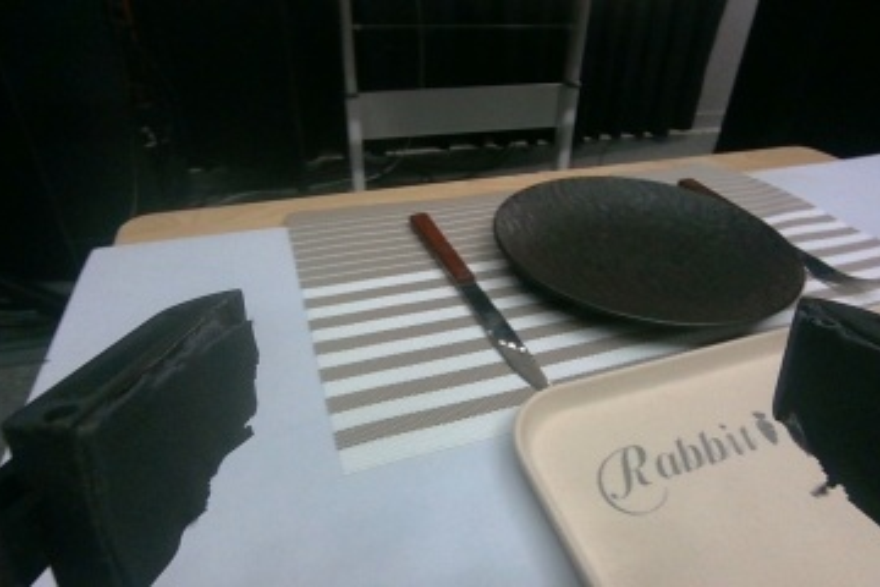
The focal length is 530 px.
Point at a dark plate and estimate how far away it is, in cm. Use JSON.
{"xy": [641, 250], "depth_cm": 38.6}
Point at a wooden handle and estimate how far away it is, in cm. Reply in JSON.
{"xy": [431, 236], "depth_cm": 39.1}
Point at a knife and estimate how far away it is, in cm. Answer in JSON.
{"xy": [509, 346], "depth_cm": 30.2}
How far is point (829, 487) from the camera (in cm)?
22.9
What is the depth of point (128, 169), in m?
1.286
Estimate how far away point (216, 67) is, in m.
1.612
